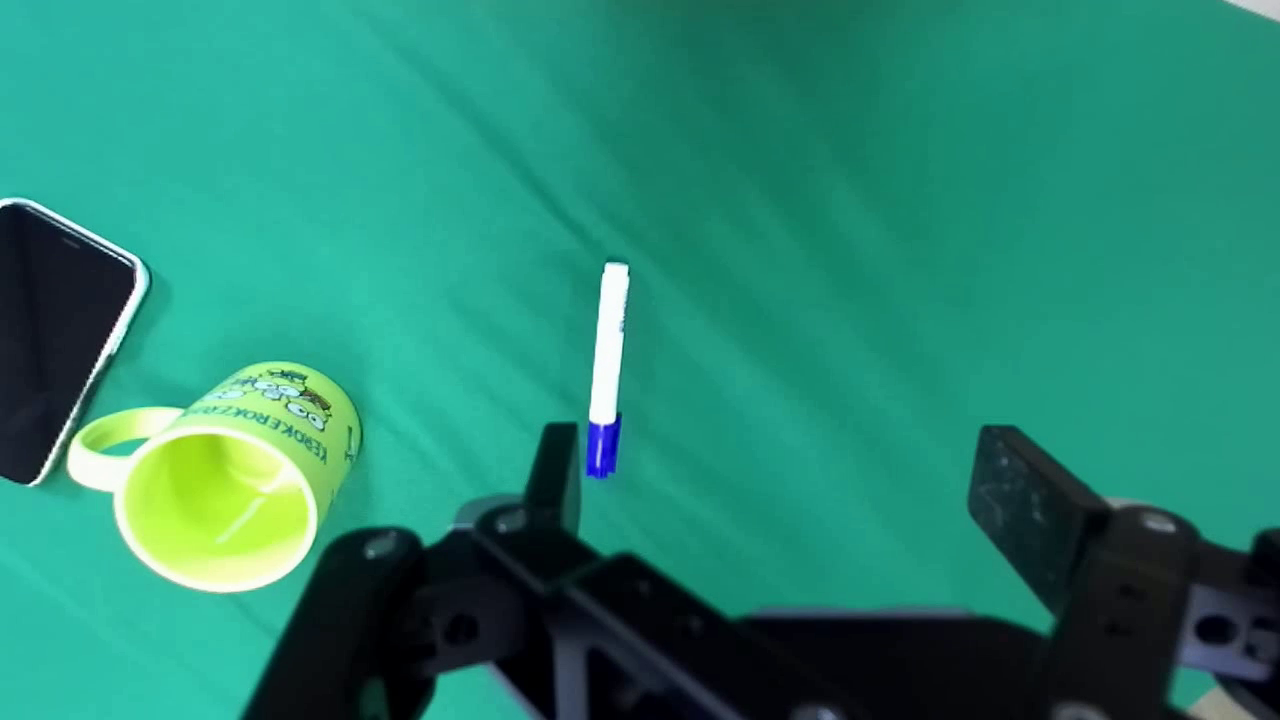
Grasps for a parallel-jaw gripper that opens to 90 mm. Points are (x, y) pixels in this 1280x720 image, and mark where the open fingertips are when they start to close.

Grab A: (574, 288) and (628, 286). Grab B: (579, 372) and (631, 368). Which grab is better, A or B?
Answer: B

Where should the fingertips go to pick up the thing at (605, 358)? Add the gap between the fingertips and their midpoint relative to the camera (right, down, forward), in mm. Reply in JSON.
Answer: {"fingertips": [[573, 370], [637, 372]], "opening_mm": 38, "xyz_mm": [-22, 5, 436]}

